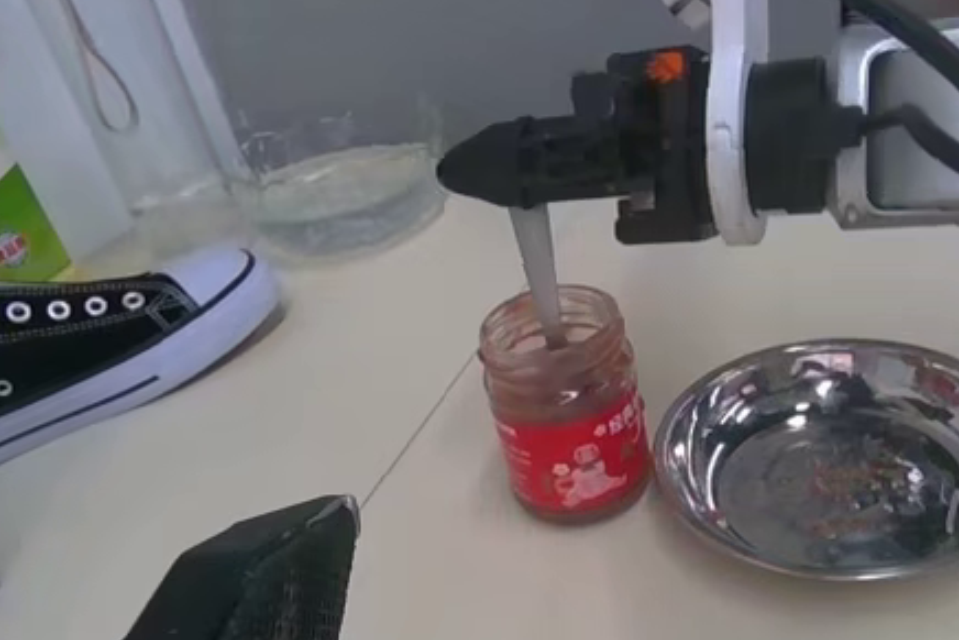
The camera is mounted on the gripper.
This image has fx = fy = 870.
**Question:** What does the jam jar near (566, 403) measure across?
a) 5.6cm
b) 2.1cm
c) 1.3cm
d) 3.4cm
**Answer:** a) 5.6cm

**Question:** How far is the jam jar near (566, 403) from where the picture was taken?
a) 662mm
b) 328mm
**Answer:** b) 328mm

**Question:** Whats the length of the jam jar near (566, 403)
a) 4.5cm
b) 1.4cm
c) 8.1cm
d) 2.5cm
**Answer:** c) 8.1cm

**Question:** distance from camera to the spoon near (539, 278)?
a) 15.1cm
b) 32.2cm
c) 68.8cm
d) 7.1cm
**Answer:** b) 32.2cm

